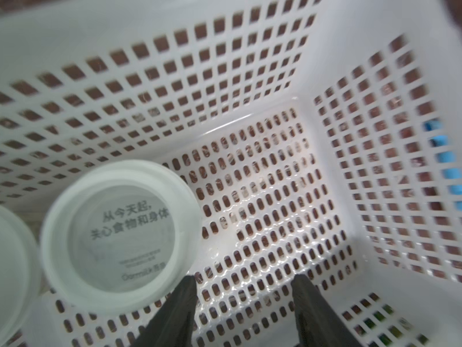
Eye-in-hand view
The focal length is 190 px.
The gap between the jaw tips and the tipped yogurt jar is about 6.5 centimeters.
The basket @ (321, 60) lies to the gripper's right.
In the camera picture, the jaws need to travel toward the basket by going up.
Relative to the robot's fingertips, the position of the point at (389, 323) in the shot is lower.
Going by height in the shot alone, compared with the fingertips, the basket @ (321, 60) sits higher.
